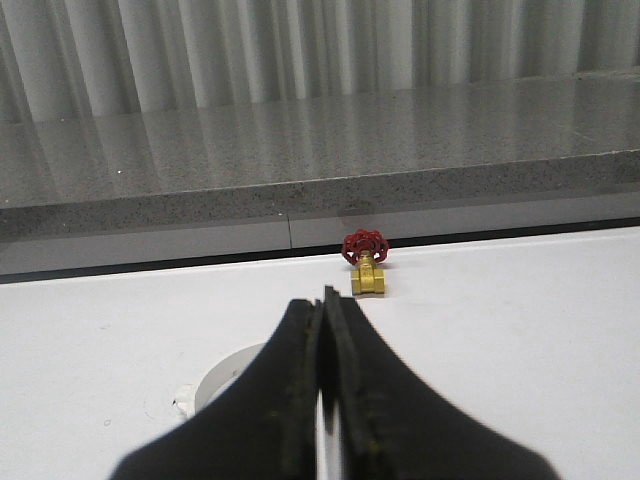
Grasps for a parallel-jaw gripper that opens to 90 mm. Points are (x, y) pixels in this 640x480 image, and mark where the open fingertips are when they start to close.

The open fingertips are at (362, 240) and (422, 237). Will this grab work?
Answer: No

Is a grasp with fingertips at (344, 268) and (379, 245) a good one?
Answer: No

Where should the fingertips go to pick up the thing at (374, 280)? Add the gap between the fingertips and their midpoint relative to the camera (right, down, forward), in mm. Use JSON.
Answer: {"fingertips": [[325, 256], [406, 253]], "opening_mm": 89, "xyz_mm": [49, 42, 543]}

